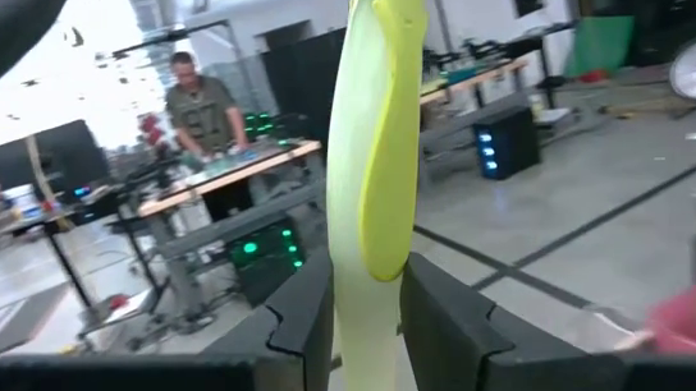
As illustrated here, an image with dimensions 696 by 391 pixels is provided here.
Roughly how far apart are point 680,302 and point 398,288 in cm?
47.8

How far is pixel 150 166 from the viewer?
3.017m

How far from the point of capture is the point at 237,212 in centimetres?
305.8

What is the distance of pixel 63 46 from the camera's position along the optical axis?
305.0 centimetres

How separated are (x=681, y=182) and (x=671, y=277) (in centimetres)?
111.7

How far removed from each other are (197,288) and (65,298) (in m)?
1.695

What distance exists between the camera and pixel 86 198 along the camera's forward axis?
9.082ft

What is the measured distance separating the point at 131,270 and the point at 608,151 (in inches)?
165.44

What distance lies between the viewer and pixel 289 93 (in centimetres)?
330.1

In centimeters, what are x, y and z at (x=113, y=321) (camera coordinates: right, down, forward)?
(-167.5, 89.9, 285.1)

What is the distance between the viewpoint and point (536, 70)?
178.38 inches

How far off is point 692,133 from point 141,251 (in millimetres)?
4365

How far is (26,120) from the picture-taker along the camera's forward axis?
2951 millimetres

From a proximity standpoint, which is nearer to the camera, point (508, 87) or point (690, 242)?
point (690, 242)

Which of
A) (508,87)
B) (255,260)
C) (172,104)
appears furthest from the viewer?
(508,87)

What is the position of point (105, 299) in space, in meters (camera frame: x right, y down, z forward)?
(-1.916, 0.824, 3.160)

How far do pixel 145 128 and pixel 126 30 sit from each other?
842 mm

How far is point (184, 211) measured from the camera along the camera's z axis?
2.950m

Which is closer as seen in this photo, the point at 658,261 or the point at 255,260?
the point at 658,261

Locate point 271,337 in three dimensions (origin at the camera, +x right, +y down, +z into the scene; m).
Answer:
(-0.012, 0.021, 0.062)

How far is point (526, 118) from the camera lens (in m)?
3.500

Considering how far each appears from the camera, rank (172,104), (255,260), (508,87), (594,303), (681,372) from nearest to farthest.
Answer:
(681,372) → (594,303) → (255,260) → (172,104) → (508,87)

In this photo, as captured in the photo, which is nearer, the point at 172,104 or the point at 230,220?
the point at 230,220
